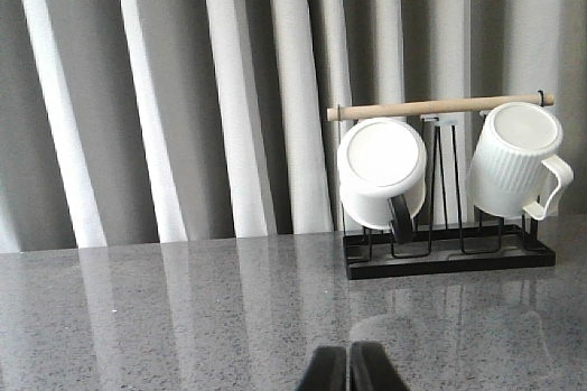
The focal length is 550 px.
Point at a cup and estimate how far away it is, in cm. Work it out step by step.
Pixel: (513, 163)
Edge pixels: (512, 217), (535, 104)
Size in pixels = sqrt((535 - 512)**2 + (217 - 104)**2) = 115 px
Real size ~ 12.0 cm
Depth = focal length * real size / size in pixels = 550 * 12.0 / 115 = 57.4 cm
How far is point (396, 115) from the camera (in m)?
0.608
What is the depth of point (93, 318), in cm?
53.5
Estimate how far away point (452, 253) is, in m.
0.652
